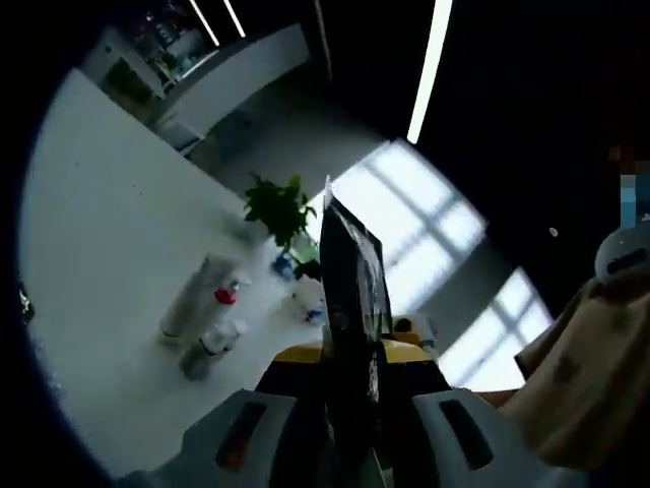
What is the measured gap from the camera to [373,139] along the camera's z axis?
2.534 metres

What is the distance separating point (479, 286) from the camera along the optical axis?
84.37 inches

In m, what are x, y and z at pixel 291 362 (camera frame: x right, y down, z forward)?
(-0.024, 0.050, 0.084)

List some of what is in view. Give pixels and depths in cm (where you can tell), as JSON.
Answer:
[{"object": "green potted plant", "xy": [279, 209], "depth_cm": 93.5}, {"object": "flat dark sachet", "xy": [353, 295], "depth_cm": 8.5}, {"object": "pale tube", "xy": [192, 295], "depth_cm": 20.6}, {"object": "white table", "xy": [103, 275]}, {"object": "red-capped bottle", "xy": [225, 296], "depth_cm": 26.9}]

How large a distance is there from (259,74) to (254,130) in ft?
2.901

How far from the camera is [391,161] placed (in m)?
2.486

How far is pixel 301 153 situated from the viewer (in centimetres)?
250.8

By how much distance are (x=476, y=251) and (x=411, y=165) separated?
4.346 ft

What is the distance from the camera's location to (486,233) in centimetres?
225.1

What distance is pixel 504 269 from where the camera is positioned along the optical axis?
2.146 m

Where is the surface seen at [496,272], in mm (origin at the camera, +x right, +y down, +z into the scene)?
(1825, 279, 2150)

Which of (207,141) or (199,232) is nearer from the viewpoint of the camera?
(199,232)

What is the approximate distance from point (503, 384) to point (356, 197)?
3.161 metres

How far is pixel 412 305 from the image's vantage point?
7.227ft

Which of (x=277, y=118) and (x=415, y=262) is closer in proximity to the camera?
(x=415, y=262)

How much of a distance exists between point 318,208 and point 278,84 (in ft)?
7.928

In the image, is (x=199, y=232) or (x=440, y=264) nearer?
(x=199, y=232)

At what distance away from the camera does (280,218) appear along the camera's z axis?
3.050 feet
